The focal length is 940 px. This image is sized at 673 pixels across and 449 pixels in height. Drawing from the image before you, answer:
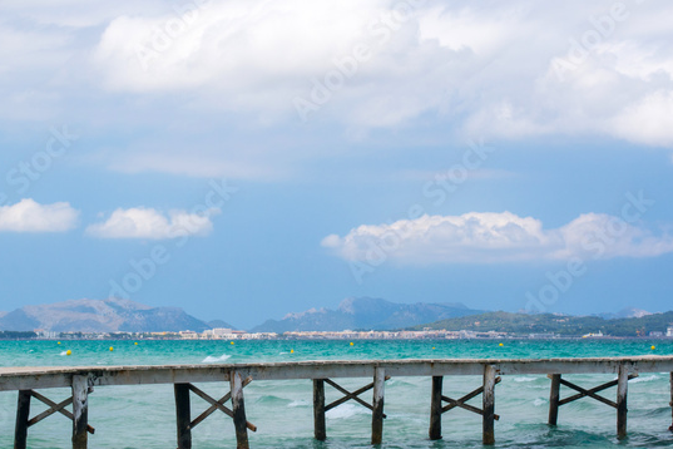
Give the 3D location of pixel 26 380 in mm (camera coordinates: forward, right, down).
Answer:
(19370, -6542, 3306)

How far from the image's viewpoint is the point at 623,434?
26746 millimetres

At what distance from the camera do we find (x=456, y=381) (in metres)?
54.8

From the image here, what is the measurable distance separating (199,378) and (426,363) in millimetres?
5886

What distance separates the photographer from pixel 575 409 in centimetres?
3820

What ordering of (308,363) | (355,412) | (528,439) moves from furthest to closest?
(355,412)
(528,439)
(308,363)

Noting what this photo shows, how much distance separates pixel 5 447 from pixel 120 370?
6.70 m

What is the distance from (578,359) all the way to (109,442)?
13301mm

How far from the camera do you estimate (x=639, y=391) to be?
149 ft

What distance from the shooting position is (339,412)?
35433 millimetres

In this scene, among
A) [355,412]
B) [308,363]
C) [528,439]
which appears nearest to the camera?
[308,363]

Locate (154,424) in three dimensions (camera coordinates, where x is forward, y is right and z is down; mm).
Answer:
(31761, -6258, 6893)

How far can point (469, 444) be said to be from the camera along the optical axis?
2580 centimetres

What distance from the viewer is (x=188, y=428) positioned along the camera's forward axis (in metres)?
22.8

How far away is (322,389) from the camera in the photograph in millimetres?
25029

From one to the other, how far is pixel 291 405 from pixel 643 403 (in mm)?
14608

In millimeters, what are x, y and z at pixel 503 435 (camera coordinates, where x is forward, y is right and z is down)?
(28379, 4986, 6368)

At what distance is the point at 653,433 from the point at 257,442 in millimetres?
12207

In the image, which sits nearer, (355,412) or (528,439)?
(528,439)

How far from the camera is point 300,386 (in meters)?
50.0

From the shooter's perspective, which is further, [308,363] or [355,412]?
[355,412]

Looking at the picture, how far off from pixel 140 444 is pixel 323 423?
5187mm

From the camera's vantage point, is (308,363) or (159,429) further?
(159,429)
